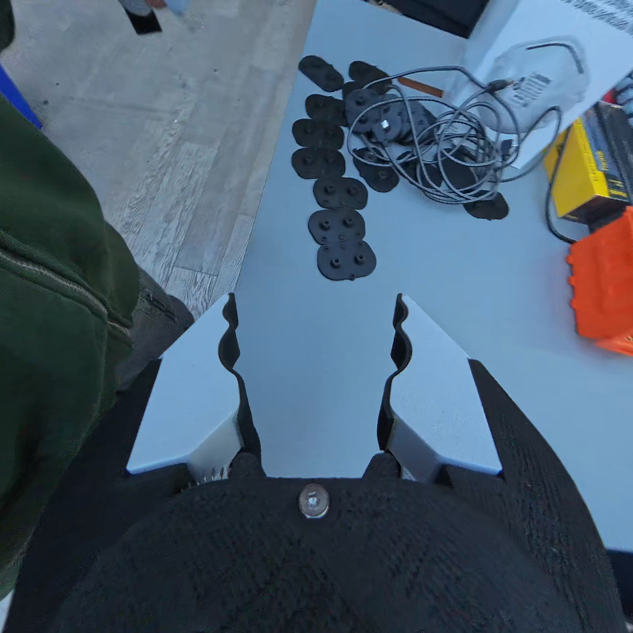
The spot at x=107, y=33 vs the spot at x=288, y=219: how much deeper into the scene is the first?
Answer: 966 millimeters
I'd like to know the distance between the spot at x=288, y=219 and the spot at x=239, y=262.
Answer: 820 millimeters
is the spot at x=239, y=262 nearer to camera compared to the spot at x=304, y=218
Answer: no
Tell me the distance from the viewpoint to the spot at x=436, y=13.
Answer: 1057 millimeters
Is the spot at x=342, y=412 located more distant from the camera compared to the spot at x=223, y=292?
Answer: no
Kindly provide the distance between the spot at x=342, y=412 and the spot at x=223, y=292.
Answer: 883 millimeters
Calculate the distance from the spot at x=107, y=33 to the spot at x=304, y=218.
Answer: 1862 millimeters
